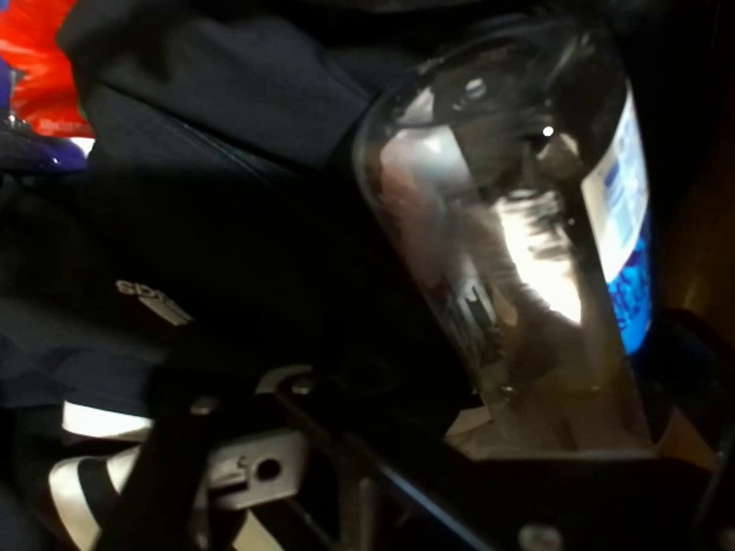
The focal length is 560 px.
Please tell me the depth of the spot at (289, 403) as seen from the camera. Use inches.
4.4 inches
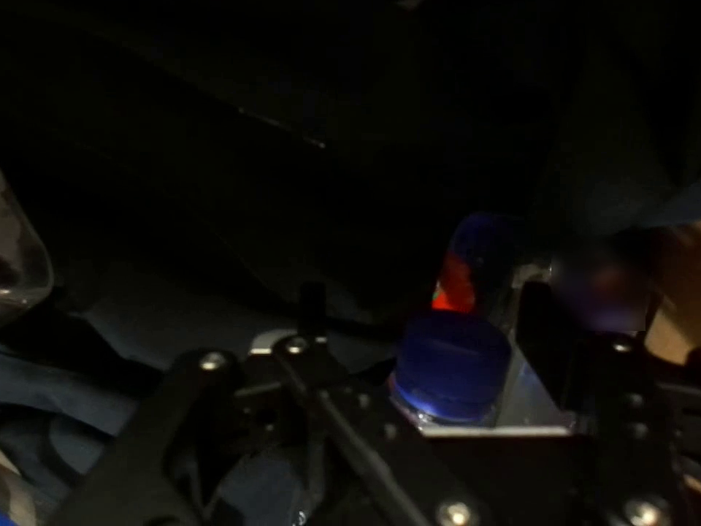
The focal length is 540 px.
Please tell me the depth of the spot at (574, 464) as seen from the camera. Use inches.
3.6 inches
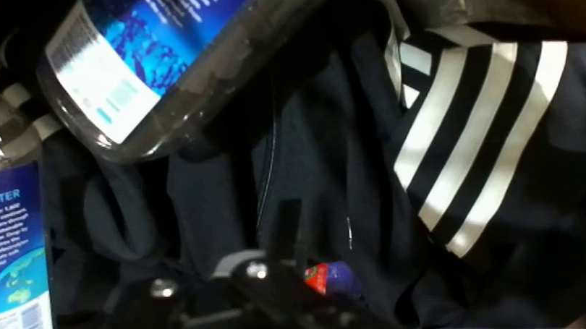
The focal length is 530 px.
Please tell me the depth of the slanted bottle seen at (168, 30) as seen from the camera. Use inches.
7.6 inches
